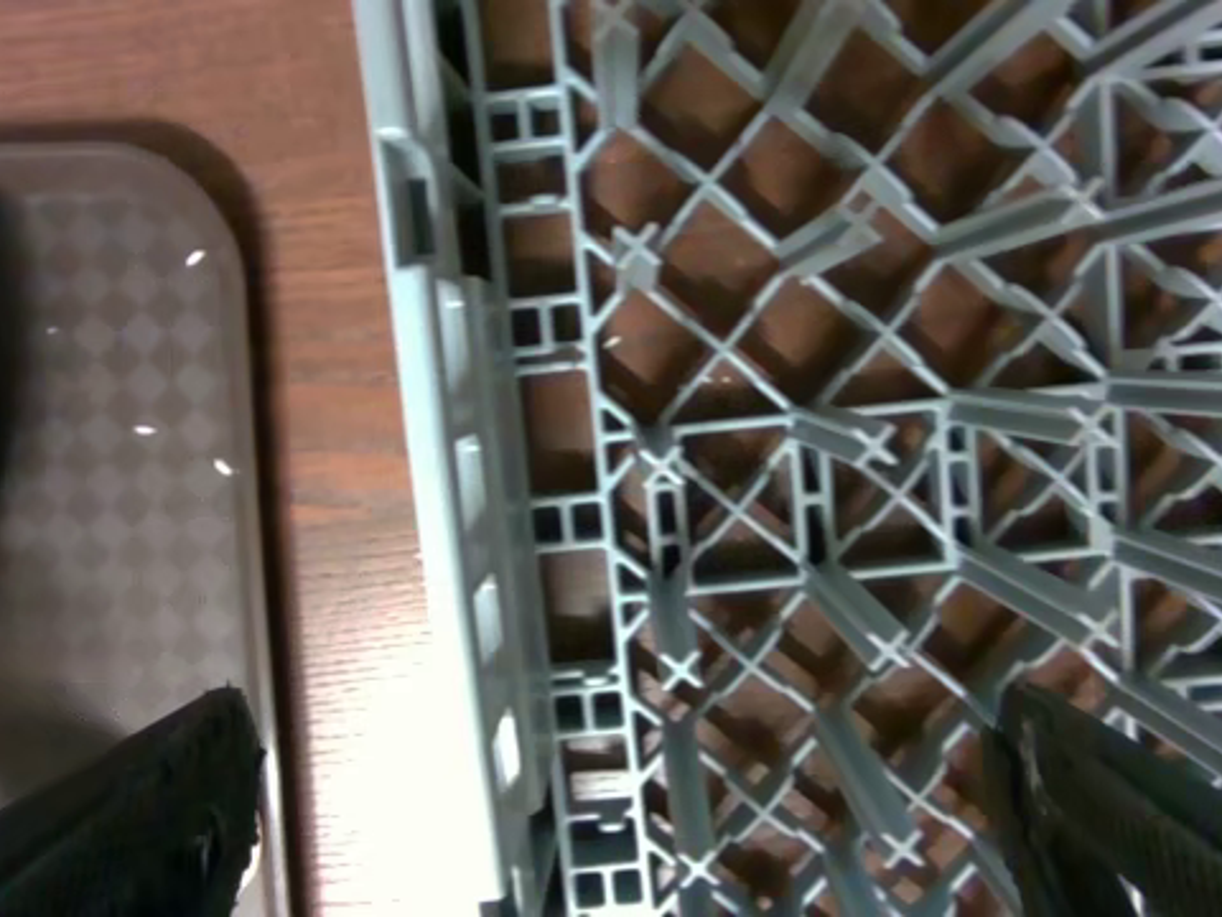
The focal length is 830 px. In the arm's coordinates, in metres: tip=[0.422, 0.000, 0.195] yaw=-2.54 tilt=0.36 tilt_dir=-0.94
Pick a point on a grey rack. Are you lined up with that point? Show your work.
Grey rack: pixel (1144, 199)
Going straight down, the gripper lands at: (616, 521)
Offset right in the image: about 0.158 m
Offset up in the image: about 0.101 m
Image right, in the arm's axes = (cos(yaw), sin(yaw)) = (cos(-2.54), sin(-2.54)) = (-0.824, -0.566)
Image up, in the arm's axes = (-sin(yaw), cos(yaw)) = (0.566, -0.824)
Move = offset right * image right + offset up * image up = 0.158 * (-0.824, -0.566) + 0.101 * (0.566, -0.824) = (-0.073, -0.173) m
New position = tip + move = (0.422, 0.000) + (-0.073, -0.173) = (0.349, -0.173) m
Length of the move = sqrt((-0.073)^2 + (-0.173)^2) = 0.188 m
Lined up (within 0.02 m)? 0.188 >= 0.02, so no
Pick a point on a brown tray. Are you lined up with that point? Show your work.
Brown tray: pixel (64, 243)
Going straight down, the gripper lands at: (616, 521)
Offset right in the image: about -0.194 m
Offset up in the image: about 0.094 m
Image right, in the arm's axes = (cos(yaw), sin(yaw)) = (cos(-2.54), sin(-2.54)) = (-0.824, -0.566)
Image up, in the arm's axes = (-sin(yaw), cos(yaw)) = (0.566, -0.824)
Move = offset right * image right + offset up * image up = -0.194 * (-0.824, -0.566) + 0.094 * (0.566, -0.824) = (0.213, 0.032) m
New position = tip + move = (0.422, 0.000) + (0.213, 0.032) = (0.635, 0.032) m
Length of the move = sqrt(0.213^2 + 0.032^2) = 0.215 m
Lined up (within 0.02 m)? 0.215 >= 0.02, so no
